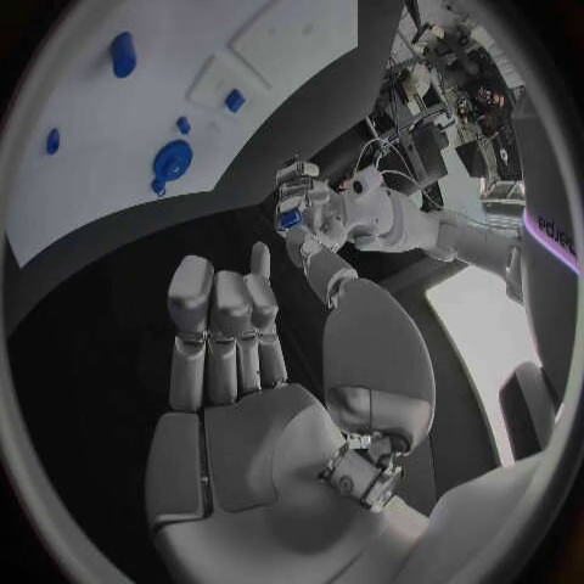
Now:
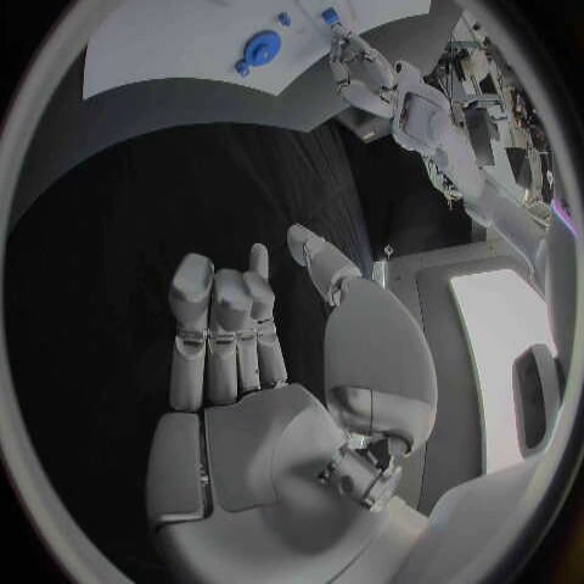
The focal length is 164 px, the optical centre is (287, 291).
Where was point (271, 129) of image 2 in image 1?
[220, 213]
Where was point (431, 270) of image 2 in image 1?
[405, 291]
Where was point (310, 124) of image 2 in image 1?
[262, 195]
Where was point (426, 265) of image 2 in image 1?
[400, 287]
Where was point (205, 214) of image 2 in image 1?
[155, 335]
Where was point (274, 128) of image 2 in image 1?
[223, 211]
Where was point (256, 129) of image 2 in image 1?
[202, 220]
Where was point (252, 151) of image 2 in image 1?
[199, 247]
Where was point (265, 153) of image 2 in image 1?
[215, 243]
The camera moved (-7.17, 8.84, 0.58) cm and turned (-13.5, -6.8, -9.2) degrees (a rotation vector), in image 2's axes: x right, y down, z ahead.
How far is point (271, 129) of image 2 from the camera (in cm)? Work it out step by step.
Match in image 1: (220, 213)
Lens distortion: too large to triangulate
Depth by eye ≈ 46.3 cm
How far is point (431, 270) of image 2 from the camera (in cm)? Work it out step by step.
Match in image 1: (405, 291)
Lens distortion: too large to triangulate
Depth by eye ≈ 211.4 cm
